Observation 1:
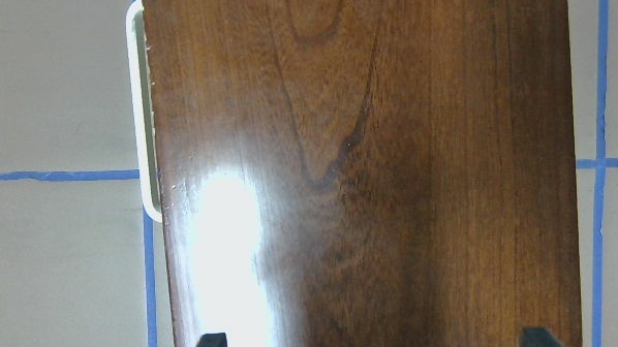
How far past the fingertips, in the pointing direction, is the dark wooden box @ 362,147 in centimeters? It's 14.4 cm.
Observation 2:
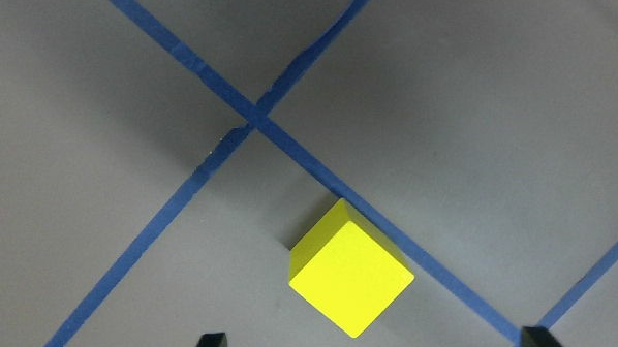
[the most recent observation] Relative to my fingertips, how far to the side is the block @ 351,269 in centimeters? 0.4 cm left.
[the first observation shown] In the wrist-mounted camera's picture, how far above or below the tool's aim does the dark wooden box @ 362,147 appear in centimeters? 5.5 cm up in the wrist view.
